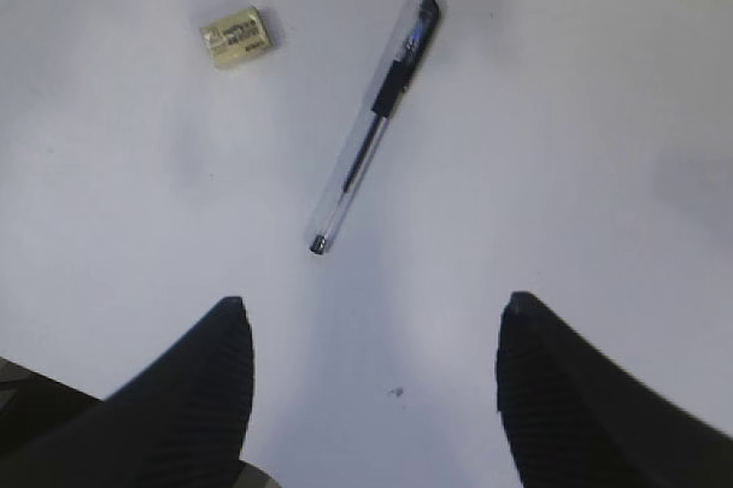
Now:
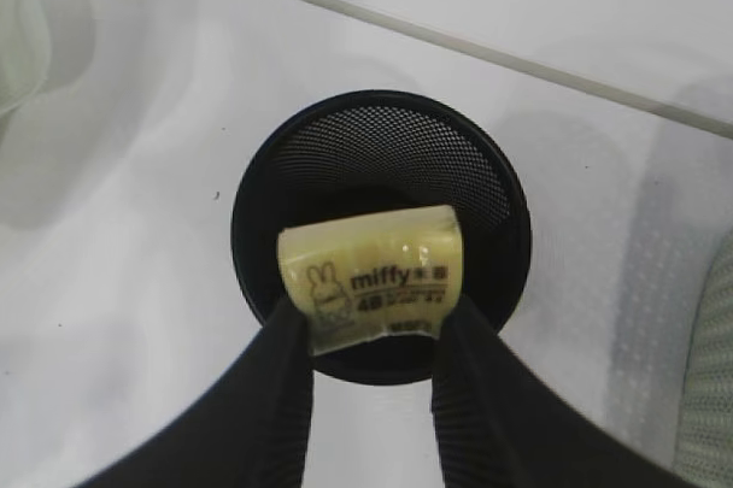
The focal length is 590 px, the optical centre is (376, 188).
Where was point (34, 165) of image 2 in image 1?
out of view
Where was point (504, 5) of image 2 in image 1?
out of view
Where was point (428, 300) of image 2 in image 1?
moved
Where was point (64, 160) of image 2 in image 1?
out of view
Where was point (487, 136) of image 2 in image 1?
out of view
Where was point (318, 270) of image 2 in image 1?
moved
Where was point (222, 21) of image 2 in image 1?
out of view
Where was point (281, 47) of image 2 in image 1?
out of view
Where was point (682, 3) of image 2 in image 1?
out of view
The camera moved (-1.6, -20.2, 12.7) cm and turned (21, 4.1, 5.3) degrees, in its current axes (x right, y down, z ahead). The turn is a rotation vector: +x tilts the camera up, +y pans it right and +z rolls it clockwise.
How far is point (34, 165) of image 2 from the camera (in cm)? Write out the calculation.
Same point in image 1: out of view, so can't triangulate
Depth ≈ 27.1 cm
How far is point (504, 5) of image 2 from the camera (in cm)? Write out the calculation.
Same point in image 1: out of view, so can't triangulate
Depth ≈ 30.3 cm
